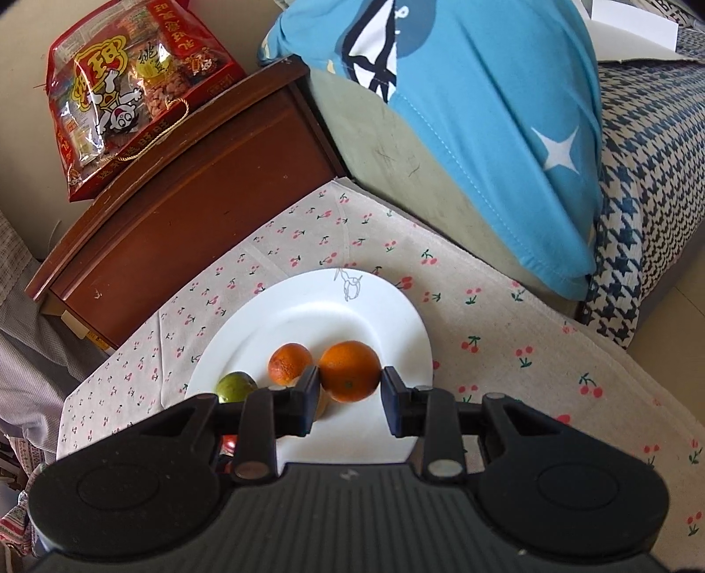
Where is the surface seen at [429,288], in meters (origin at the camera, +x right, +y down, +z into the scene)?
(0.057, -0.006, 0.226)

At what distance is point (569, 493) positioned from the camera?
42 mm

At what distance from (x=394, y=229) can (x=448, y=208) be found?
0.263 ft

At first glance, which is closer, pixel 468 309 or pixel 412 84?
pixel 412 84

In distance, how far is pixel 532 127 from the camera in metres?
0.107

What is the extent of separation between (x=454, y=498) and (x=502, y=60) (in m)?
0.140

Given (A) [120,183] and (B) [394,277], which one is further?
(A) [120,183]

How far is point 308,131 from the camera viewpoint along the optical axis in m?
0.360

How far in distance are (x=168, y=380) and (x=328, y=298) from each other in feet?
0.608

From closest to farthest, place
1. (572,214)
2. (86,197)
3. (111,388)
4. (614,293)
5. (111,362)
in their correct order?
(572,214)
(614,293)
(111,388)
(111,362)
(86,197)

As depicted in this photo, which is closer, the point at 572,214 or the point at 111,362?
the point at 572,214

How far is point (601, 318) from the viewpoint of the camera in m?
0.200

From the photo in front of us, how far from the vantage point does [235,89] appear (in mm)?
287

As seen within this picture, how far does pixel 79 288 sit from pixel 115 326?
86mm

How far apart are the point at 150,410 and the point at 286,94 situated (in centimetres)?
37.3

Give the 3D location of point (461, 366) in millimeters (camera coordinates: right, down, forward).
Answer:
(66, 41, 181)

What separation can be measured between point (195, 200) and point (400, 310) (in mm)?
290

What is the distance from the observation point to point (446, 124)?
0.462ft

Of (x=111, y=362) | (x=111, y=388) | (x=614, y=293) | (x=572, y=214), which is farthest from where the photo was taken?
(x=111, y=362)

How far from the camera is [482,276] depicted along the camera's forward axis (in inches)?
7.96

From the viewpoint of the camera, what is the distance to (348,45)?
16.6 cm

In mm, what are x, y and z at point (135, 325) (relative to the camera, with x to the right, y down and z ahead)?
(-317, 44, 415)

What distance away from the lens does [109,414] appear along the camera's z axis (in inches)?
12.00
